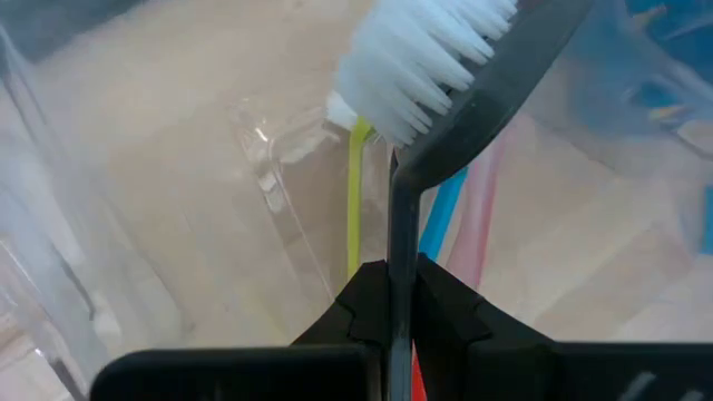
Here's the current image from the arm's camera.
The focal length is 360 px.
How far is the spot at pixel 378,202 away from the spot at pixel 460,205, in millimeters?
54mm
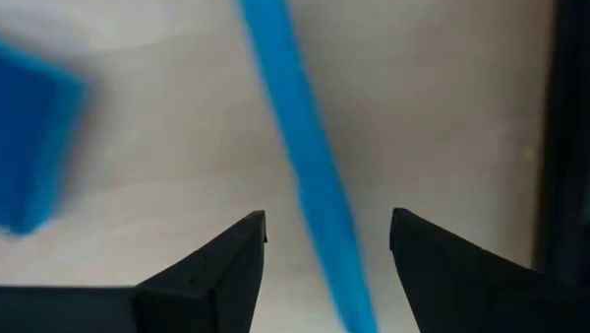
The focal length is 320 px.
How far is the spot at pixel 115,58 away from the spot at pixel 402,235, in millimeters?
110mm
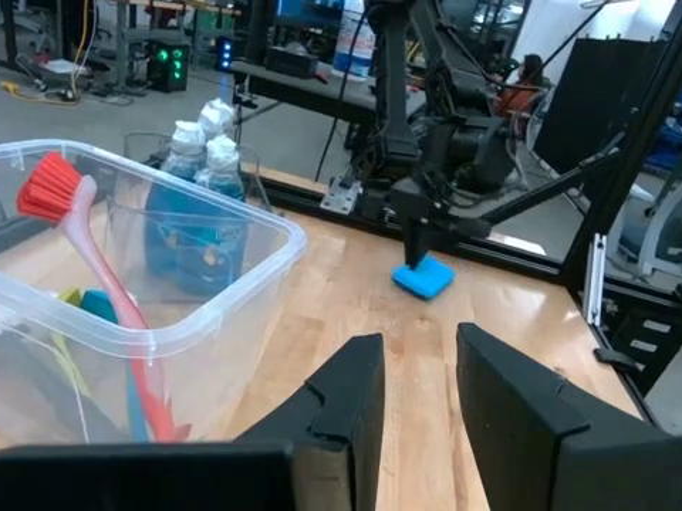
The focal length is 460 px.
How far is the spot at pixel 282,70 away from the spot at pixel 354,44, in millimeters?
250mm
